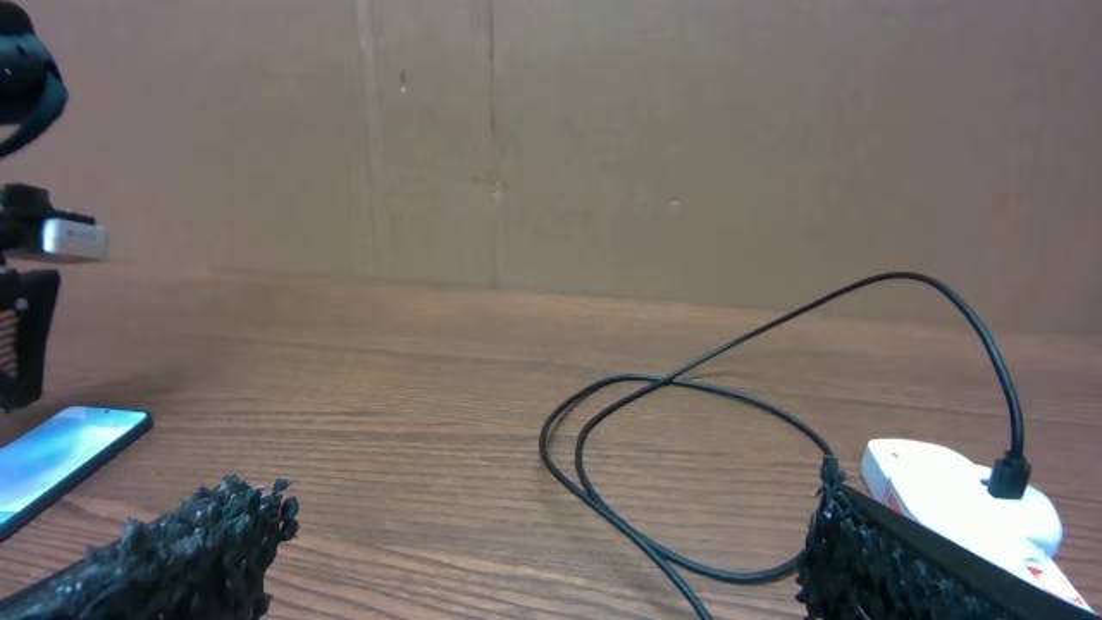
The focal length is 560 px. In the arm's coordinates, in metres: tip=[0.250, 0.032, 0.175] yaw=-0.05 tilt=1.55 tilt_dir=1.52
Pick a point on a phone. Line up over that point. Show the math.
Phone: at (78, 440)
Spot straight below the gripper: below the image
Gap right in the image: about -0.329 m
Gap up in the image: about 0.238 m
Image right, in the arm's axes = (cos(yaw), sin(yaw)) = (cos(-0.05), sin(-0.05)) = (0.999, -0.050)
Image up, in the arm's axes = (-sin(yaw), cos(yaw)) = (0.050, 0.999)
Move = gap right * image right + gap up * image up = -0.329 * (0.999, -0.050) + 0.238 * (0.050, 0.999) = (-0.317, 0.254) m
Target = tip + move = (0.250, 0.032) + (-0.317, 0.254) = (-0.067, 0.286) m
Distance to move = sqrt((-0.317)^2 + 0.254^2) = 0.406 m
Lined up before moving (within 0.02 m)? 0.406 >= 0.02, so no
